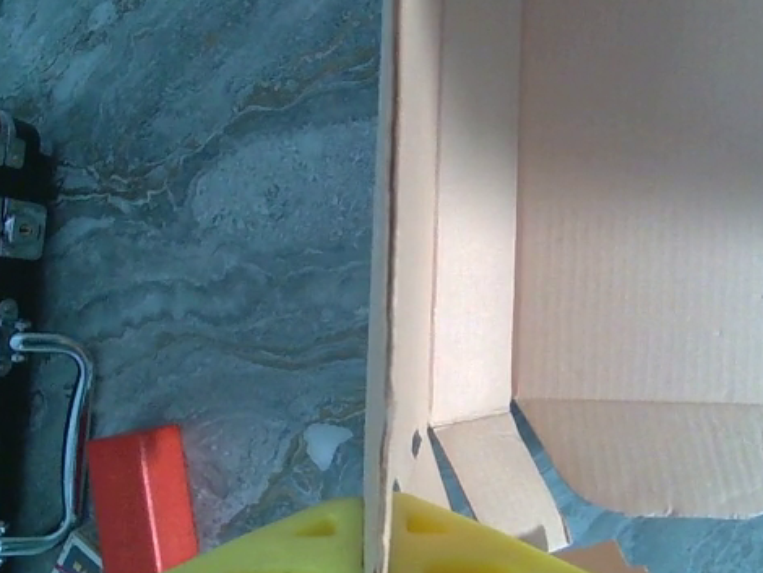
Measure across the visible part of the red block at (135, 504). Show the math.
Real size: about 4.0 cm
Edge pixels: (96, 511), (190, 496)
Apparent size = sqrt((190 - 96)^2 + (511 - 496)^2) = 95 px
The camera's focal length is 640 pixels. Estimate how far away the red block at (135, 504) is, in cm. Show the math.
Depth = focal length * real size / apparent size = 640 * 4.0 / 95 = 26.9 cm
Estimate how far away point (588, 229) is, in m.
0.21
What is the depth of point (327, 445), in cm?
26.9
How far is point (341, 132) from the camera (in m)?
0.27
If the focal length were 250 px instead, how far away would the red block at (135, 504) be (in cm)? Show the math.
Depth = focal length * real size / apparent size = 250 * 4.0 / 95 = 10.5 cm
